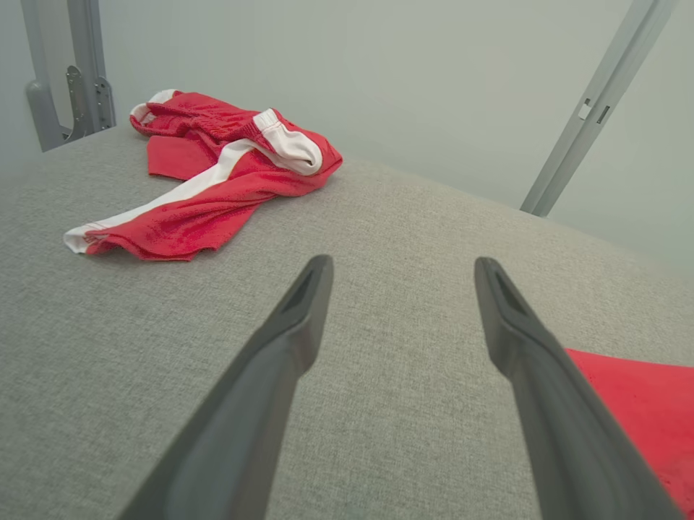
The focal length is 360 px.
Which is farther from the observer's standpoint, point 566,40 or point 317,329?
point 566,40

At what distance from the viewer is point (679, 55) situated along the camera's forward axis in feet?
1.72

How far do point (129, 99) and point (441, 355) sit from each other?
0.91 metres

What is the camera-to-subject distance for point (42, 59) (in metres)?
0.69

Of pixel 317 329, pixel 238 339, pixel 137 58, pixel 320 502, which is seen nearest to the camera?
pixel 317 329

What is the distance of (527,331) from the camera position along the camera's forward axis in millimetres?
74

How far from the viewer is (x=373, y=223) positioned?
32.4cm

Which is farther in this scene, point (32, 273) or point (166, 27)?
point (166, 27)

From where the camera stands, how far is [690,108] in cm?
56.1

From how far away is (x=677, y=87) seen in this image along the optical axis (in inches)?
21.62

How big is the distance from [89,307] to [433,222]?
27.7 centimetres

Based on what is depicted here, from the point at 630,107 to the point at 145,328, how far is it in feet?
2.70

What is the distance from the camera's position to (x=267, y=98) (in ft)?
2.45

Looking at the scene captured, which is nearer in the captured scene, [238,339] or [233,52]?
[238,339]

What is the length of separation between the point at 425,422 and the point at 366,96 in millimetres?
656

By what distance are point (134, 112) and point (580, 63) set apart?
696 millimetres

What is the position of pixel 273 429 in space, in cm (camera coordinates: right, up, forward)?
(-1.4, -3.3, 7.1)

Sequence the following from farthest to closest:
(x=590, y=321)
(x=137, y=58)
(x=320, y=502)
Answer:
(x=137, y=58)
(x=590, y=321)
(x=320, y=502)

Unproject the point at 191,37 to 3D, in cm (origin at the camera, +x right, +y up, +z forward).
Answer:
(-30.6, 44.0, 71.2)

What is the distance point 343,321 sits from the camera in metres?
0.23

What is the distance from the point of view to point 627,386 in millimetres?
224

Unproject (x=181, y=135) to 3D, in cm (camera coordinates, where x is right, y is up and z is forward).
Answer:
(-16.2, 12.3, 36.3)

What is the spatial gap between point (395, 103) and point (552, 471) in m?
0.73
